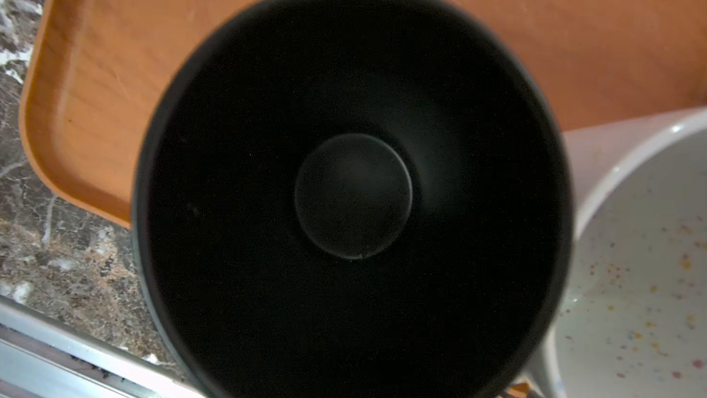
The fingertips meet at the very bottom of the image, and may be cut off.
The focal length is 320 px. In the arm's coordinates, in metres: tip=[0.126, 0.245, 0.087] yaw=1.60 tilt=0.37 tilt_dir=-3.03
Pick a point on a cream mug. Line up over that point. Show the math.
Cream mug: at (670, 367)
Where the gripper would land: (351, 296)
Error right in the picture ≈ 0.110 m
Error up in the picture ≈ -0.001 m
Picture right, in the arm's axes = (cos(yaw), sin(yaw)) = (cos(1.60), sin(1.60)) = (-0.029, 1.000)
Picture up, in the arm's axes = (-sin(yaw), cos(yaw)) = (-1.000, -0.029)
Move = error right × picture right + error up × picture up = 0.110 × (-0.029, 1.000) + (-0.001) × (-1.000, -0.029) = (-0.002, 0.110) m
Target = tip + move = (0.126, 0.245) + (-0.002, 0.110) = (0.124, 0.355) m
Distance to move = √((-0.002)² + 0.110²) = 0.110 m
Already lined up (within 0.02 m)? 0.110 ≥ 0.02, so no
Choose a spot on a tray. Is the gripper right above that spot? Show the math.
Tray: at (635, 14)
Where the gripper would land: (351, 296)
Error right in the picture ≈ 0.135 m
Error up in the picture ≈ 0.131 m
Picture right, in the arm's axes = (cos(yaw), sin(yaw)) = (cos(1.60), sin(1.60)) = (-0.029, 1.000)
Picture up, in the arm's axes = (-sin(yaw), cos(yaw)) = (-1.000, -0.029)
Move = error right × picture right + error up × picture up = 0.135 × (-0.029, 1.000) + 0.131 × (-1.000, -0.029) = (-0.135, 0.131) m
Target = tip + move = (0.126, 0.245) + (-0.135, 0.131) = (-0.009, 0.376) m
Distance to move = √((-0.135)² + 0.131²) = 0.188 m
Lined up (within 0.02 m)? 0.188 ≥ 0.02, so no
